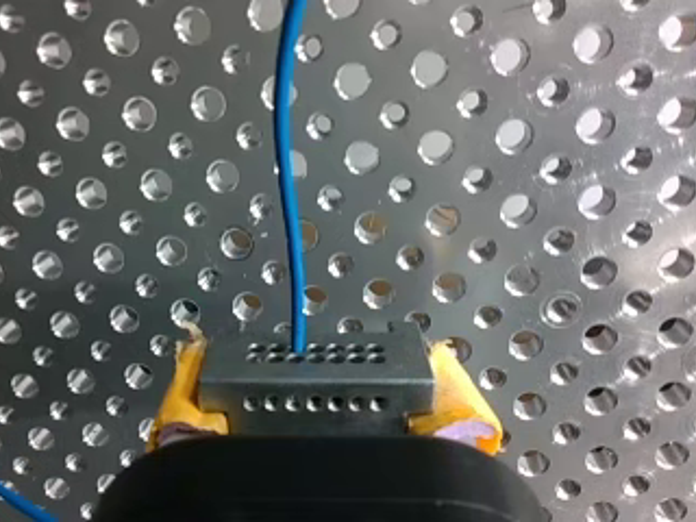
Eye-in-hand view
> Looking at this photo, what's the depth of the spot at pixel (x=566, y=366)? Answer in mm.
198 mm
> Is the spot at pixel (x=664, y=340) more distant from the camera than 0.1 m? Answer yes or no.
Yes
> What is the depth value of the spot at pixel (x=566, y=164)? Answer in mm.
180 mm
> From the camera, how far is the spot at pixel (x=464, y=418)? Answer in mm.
108 mm
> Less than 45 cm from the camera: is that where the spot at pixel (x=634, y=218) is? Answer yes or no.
Yes
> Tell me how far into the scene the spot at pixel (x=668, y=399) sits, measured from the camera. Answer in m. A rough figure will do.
0.20 m
